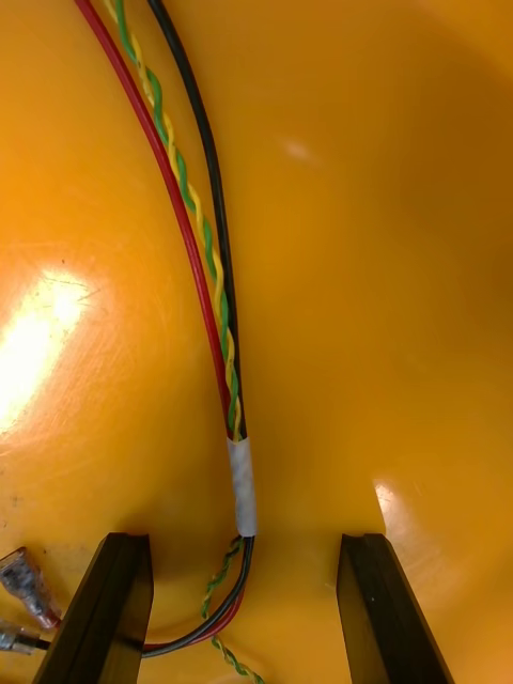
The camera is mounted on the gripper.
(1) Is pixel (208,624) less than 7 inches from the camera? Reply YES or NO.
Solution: YES
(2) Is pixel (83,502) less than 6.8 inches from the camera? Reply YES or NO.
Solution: YES
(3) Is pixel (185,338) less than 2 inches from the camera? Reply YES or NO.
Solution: NO
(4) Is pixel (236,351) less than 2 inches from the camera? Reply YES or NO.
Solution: NO
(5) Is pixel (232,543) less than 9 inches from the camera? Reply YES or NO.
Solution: YES
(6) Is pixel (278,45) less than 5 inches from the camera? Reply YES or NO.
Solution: YES
